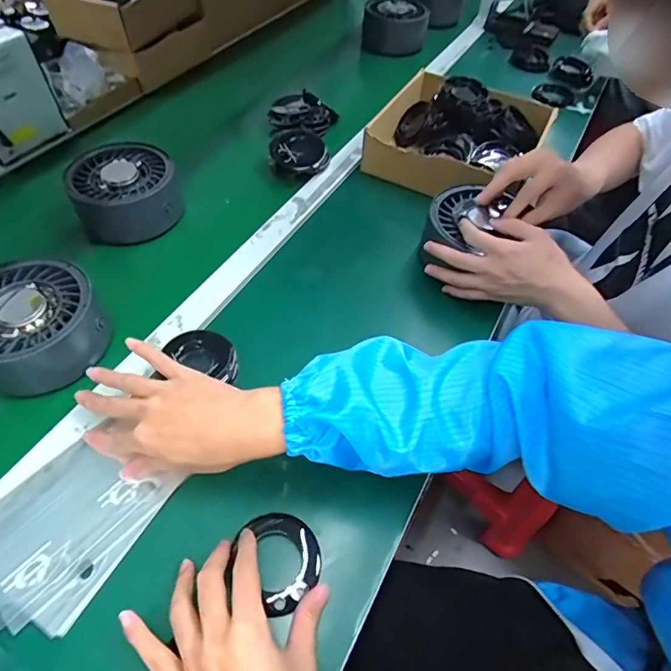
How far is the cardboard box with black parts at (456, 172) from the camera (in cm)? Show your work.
Endpoints: (386, 105), (536, 146)
Actual size ≈ 25.5 cm
Size in the image = √((536 - 386)² + (146 - 105)²) = 156 px
Focal length ≈ 460 px
Distance = focal length · actual size / size in the image = 460 · 25.5 / 156 = 75.2 cm
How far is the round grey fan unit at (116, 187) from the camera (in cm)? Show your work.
Endpoints: (66, 193), (181, 193)
Actual size ≈ 16.2 cm
Size in the image = 181 - 66 = 115 px
Distance = focal length · actual size / size in the image = 460 · 16.2 / 115 = 64.8 cm
